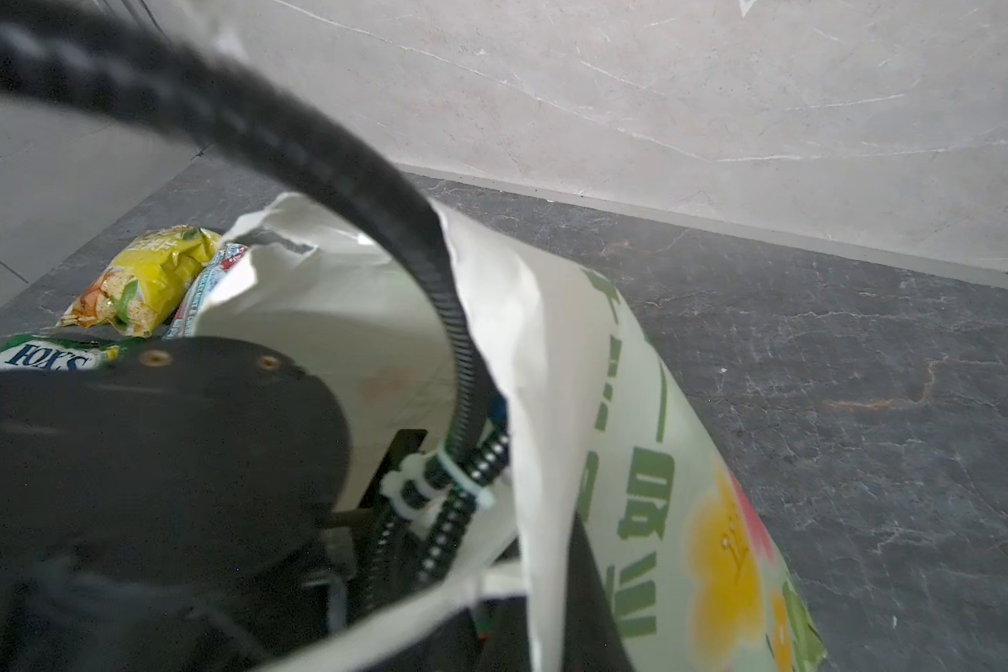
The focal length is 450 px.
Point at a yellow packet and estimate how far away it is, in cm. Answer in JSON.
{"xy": [137, 293], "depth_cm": 40.1}
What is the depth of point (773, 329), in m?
0.40
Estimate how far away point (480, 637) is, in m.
0.06
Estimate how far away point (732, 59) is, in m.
0.38
